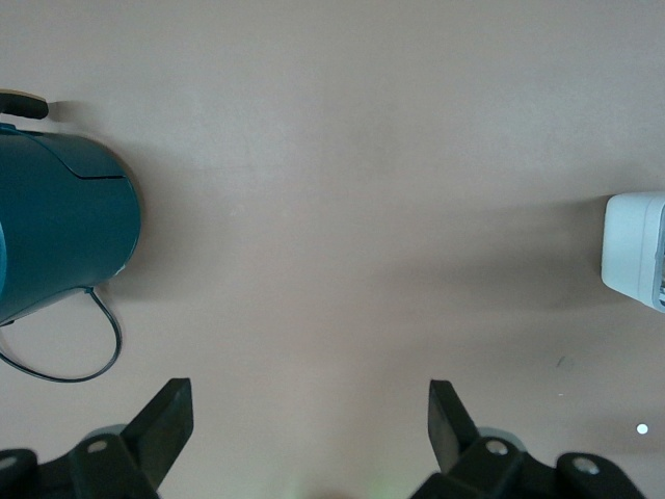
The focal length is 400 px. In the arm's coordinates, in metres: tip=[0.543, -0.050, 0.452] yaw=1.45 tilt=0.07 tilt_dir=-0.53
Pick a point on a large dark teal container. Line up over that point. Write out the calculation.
Large dark teal container: pixel (70, 217)
Going straight down, the gripper lands at: (337, 250)
Error right in the picture ≈ -0.303 m
Error up in the picture ≈ 0.065 m
Picture right, in the arm's axes = (cos(yaw), sin(yaw)) = (cos(1.45), sin(1.45)) = (0.121, 0.993)
Picture up, in the arm's axes = (-sin(yaw), cos(yaw)) = (-0.993, 0.121)
Move = error right × picture right + error up × picture up = -0.303 × (0.121, 0.993) + 0.065 × (-0.993, 0.121) = (-0.101, -0.293) m
New position = tip + move = (0.543, -0.050) + (-0.101, -0.293) = (0.442, -0.343) m
Distance to move = √((-0.101)² + (-0.293)²) = 0.310 m
Lined up to begin with (within 0.02 m)? 0.310 ≥ 0.02, so no
